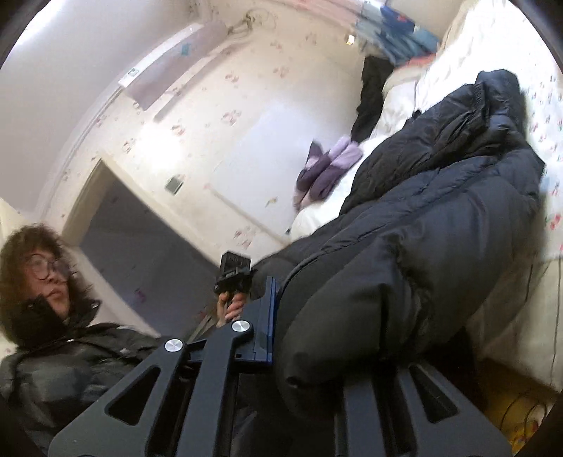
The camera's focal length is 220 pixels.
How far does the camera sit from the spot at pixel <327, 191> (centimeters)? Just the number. 81.8
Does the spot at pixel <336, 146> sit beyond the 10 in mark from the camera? yes
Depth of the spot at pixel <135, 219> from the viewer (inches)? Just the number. 87.0
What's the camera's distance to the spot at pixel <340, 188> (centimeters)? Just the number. 82.5
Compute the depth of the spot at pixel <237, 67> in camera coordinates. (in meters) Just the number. 1.137
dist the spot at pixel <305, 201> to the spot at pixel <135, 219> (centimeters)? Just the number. 228.6
